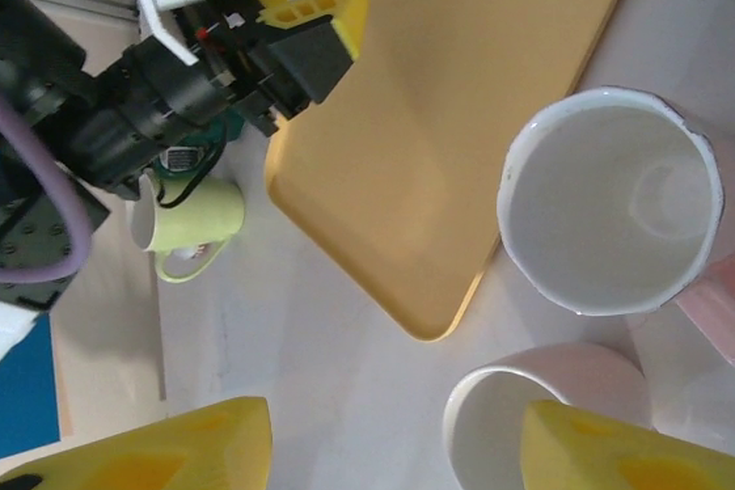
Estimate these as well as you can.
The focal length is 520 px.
The mug @ (629,207) left of the gripper? -> nope
how far sideways is the handle @ (727,303) from the tool tip
In meters, please. No need to be exact. Tell me briefly. -> Just about 0.11 m right.
Is the mug @ (629,207) still farther away than 0.4 m along the line the tool tip is pointing? -> nope
What's the along-axis gap between the gripper tips and the handle @ (727,303)? In meters, please. No need to be exact. Tell me briefly. -> Close to 0.08 m.
